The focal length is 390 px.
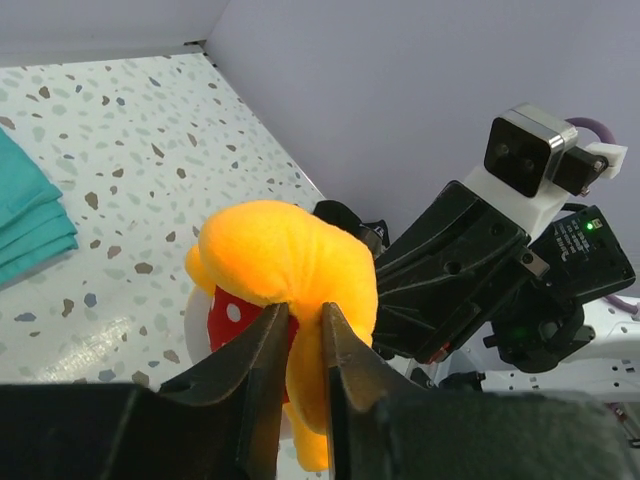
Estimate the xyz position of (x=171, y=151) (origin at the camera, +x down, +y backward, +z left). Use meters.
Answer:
(-0.138, -0.585, 0.234)

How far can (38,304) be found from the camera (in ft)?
1.228

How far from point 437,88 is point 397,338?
0.564m

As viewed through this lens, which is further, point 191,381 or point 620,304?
point 620,304

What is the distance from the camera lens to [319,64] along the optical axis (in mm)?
736

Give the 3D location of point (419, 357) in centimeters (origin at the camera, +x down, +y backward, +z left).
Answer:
(7.1, -24.0, -5.8)

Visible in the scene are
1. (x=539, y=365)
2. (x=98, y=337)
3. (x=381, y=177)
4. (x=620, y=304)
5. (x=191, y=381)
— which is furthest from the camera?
(x=381, y=177)

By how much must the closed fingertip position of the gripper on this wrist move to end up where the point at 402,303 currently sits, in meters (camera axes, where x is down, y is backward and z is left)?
(0.010, -0.075, -0.052)

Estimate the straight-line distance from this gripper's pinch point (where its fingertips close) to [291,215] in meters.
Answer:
0.037

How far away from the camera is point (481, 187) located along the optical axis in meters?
0.244

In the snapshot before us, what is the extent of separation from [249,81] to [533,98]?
0.540 m

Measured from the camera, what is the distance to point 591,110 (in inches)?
23.45

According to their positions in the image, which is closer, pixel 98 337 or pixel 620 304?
pixel 620 304

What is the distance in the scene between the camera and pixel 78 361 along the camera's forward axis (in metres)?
0.374

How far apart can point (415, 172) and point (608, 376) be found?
44.6 centimetres

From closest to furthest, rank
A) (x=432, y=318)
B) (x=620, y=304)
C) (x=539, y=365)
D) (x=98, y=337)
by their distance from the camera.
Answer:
(x=432, y=318)
(x=539, y=365)
(x=620, y=304)
(x=98, y=337)

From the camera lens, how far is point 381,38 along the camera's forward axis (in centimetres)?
67.3

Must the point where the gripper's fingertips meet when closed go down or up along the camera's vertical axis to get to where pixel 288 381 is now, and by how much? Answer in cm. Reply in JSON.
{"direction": "down", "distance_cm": 2.4}

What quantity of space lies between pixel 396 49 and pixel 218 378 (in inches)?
28.00

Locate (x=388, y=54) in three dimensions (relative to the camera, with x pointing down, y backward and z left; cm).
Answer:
(-33.0, -67.8, -10.9)

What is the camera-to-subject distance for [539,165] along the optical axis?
215 millimetres

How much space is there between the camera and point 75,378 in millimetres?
365

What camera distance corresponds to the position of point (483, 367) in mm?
875

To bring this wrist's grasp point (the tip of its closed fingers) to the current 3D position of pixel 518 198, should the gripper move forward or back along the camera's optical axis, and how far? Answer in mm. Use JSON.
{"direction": "forward", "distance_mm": 83}

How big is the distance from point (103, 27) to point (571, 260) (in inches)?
26.64

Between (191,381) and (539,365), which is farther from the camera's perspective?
(539,365)
